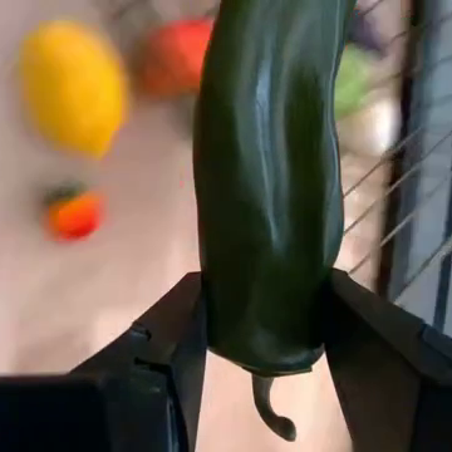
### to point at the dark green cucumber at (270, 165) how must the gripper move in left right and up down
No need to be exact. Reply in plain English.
For the TCP to aim directly at the dark green cucumber at (270, 165), the required in-plane correction is 1 millimetre to the right and 37 millimetres up.

